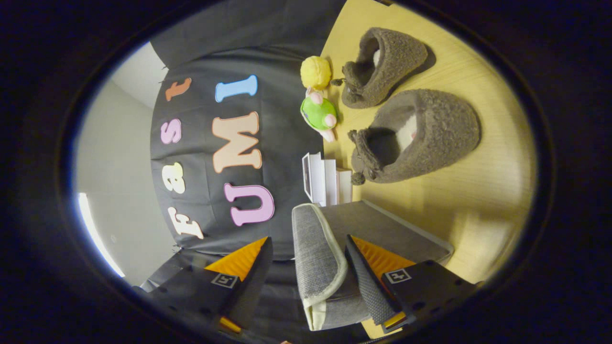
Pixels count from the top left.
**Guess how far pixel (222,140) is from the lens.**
I'd estimate 83.4 centimeters.

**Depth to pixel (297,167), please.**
Around 90.4 centimeters.

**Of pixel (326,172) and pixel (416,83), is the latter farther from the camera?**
no

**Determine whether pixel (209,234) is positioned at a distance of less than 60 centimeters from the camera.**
no

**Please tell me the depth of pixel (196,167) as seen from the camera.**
84.4 centimeters.

